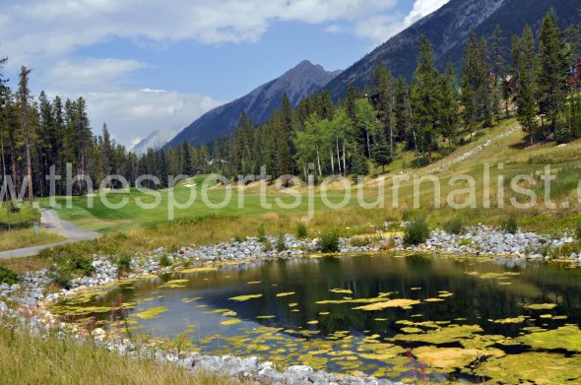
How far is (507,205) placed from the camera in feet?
96.9

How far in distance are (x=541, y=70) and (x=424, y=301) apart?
63037 mm

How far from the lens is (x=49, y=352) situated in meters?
7.20

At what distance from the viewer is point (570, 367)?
908 centimetres

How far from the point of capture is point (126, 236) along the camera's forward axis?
3073 cm

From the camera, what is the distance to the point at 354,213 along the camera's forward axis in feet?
121

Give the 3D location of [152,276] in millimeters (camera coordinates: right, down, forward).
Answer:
(-7166, 4338, 24972)

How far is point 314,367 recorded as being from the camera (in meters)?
9.77

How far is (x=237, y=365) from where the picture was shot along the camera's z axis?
8953mm

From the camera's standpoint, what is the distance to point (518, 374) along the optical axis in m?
8.88

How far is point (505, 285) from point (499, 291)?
1.09 m

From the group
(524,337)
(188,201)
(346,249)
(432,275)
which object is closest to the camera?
(524,337)

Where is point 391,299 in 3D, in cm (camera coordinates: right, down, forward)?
(335, 356, 1597)

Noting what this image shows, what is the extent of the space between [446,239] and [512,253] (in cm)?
461

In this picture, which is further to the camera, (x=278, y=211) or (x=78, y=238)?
(x=278, y=211)

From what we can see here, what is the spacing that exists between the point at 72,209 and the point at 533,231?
138 feet

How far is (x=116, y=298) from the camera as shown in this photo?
18.9 m

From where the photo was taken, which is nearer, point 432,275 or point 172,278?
point 432,275

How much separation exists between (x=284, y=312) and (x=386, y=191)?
36757 millimetres

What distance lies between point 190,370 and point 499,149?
217ft

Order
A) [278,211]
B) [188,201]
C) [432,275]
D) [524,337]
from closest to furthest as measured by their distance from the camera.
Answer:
[524,337] < [432,275] < [278,211] < [188,201]

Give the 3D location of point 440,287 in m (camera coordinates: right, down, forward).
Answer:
(5.38, 3.39, 17.22)

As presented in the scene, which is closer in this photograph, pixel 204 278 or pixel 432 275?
pixel 432 275
